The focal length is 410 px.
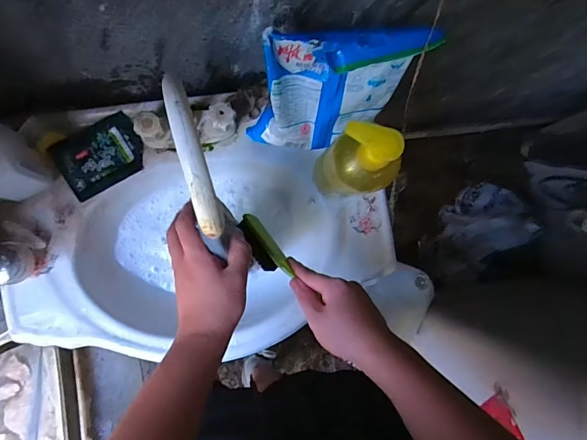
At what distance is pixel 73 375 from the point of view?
3.970 feet

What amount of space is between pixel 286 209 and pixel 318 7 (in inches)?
13.09

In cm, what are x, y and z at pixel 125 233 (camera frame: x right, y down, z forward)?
(-27.9, 2.2, 67.5)

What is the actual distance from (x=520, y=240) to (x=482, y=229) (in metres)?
0.128

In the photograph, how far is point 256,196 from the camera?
2.337ft

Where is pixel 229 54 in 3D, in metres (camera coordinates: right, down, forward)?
(-0.087, -0.224, 0.550)

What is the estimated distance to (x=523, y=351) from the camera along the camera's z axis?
4.732ft

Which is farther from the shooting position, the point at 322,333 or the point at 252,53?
the point at 252,53

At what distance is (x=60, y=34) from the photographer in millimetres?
446

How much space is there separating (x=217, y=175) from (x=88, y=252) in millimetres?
234

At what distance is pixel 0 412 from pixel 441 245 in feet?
4.972

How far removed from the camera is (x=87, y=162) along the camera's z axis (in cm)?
59.5

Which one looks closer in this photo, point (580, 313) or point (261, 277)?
point (261, 277)

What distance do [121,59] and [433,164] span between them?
104.1 centimetres

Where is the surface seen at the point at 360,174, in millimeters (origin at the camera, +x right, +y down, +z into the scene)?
(75, -51, 457)

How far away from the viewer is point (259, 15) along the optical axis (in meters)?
0.468

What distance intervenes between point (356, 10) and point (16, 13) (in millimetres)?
367

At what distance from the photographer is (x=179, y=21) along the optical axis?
1.521 feet

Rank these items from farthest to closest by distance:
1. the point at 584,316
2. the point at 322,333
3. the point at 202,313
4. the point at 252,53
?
the point at 584,316 → the point at 252,53 → the point at 322,333 → the point at 202,313

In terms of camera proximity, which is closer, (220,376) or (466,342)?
(466,342)

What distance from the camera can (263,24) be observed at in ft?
1.585

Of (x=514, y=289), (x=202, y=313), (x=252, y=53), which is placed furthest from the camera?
(x=514, y=289)

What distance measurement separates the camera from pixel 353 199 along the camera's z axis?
65.7 centimetres
